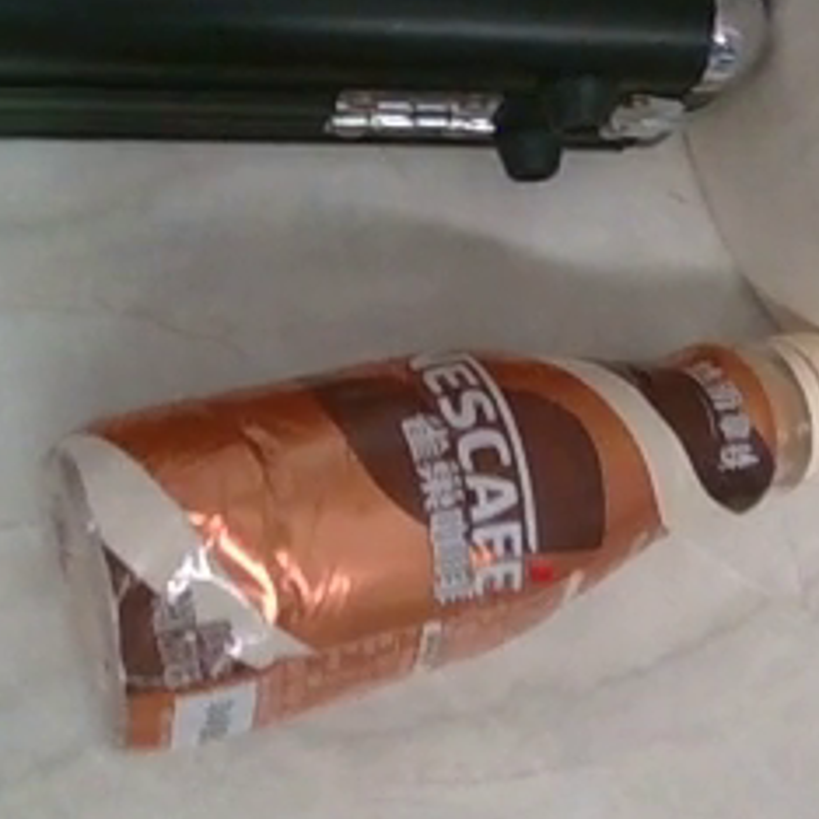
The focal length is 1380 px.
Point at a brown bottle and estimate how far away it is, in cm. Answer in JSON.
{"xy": [292, 547], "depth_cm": 22.2}
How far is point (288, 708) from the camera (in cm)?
23.7
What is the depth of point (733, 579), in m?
0.31
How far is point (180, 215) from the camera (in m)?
0.29
